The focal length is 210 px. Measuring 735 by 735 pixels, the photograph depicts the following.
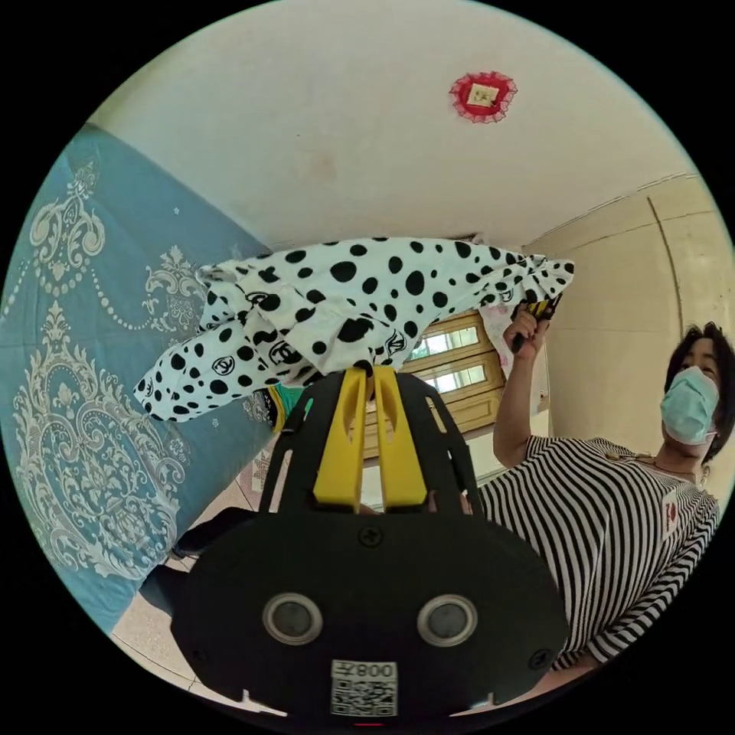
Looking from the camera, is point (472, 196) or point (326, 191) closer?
point (326, 191)

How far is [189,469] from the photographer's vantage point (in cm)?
31.8

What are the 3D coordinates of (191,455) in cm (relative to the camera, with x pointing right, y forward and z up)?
(-38.2, 33.7, -17.4)

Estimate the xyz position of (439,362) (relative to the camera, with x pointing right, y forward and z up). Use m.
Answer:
(0.537, 1.664, 0.089)

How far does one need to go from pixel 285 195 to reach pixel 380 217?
1.893 feet

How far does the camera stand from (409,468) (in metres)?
0.069

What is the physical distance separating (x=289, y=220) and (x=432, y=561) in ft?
3.737

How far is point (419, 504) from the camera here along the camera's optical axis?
0.060 meters

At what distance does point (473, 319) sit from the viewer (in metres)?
1.593

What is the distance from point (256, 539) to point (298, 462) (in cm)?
3.1

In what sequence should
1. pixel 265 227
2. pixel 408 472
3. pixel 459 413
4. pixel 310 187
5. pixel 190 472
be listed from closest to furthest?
pixel 408 472 → pixel 190 472 → pixel 310 187 → pixel 265 227 → pixel 459 413

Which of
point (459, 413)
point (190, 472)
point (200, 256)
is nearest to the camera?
point (190, 472)

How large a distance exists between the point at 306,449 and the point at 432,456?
4.6 cm

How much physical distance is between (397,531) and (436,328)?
1.693m

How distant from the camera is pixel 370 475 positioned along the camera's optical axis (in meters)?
1.762

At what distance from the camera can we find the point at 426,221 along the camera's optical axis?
1155mm

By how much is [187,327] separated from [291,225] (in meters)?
0.744

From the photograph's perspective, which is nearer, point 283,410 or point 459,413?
point 283,410

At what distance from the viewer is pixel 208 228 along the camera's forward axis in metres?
0.470

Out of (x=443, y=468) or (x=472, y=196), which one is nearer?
(x=443, y=468)

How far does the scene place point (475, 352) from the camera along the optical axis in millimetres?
1647

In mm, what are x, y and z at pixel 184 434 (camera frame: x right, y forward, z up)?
(-395, 338, -128)

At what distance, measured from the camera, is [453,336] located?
1.627 m
